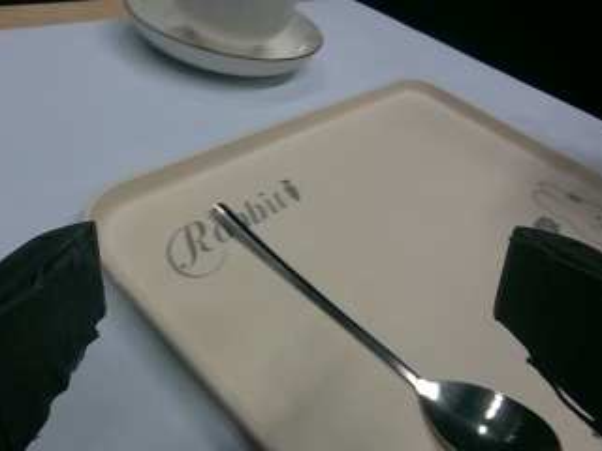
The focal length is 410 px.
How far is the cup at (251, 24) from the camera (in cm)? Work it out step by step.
Actual size ≈ 8.3 cm
Edges: (189, 24), (286, 24)
Size in pixels = 286 - 189 = 97 px
Distance from the camera = focal length · actual size / size in pixels = 410 · 8.3 / 97 = 35.1 cm
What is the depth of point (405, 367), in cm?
18.2
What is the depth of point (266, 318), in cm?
18.3
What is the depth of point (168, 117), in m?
0.289
